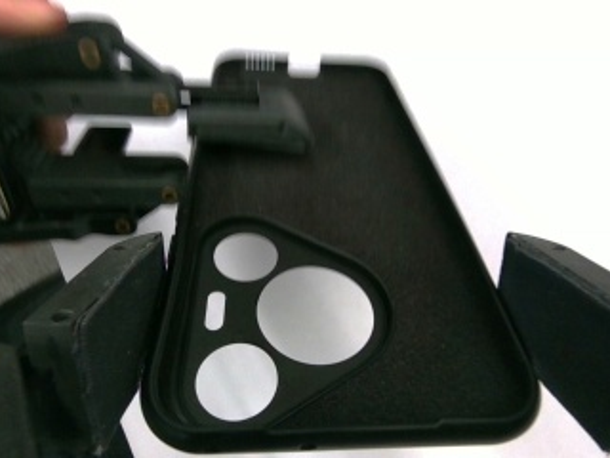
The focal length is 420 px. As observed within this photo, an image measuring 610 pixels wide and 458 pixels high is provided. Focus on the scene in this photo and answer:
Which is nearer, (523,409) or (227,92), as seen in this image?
(523,409)

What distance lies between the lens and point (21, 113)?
0.12 meters

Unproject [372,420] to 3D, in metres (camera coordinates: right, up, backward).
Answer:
(0.013, -0.037, -0.081)

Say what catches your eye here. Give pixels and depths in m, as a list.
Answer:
- black phone case (351, 249): 0.104 m

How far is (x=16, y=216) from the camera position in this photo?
0.432ft

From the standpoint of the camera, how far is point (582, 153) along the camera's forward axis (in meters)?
0.25

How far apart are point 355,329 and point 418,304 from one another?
0.12 m

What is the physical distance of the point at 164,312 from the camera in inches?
3.41

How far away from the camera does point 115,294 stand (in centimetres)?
6.7

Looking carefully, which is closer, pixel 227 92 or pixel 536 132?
pixel 227 92

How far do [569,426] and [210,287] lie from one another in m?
0.19

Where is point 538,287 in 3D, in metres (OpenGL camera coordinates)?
(0.045, -0.011, -0.081)

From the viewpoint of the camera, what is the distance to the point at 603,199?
0.24m

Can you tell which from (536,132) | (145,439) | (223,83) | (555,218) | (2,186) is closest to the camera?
(2,186)

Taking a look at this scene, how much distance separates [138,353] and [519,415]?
7.5 centimetres

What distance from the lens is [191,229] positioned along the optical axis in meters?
0.10

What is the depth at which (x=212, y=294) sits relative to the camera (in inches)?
3.78

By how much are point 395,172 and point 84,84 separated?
0.10m
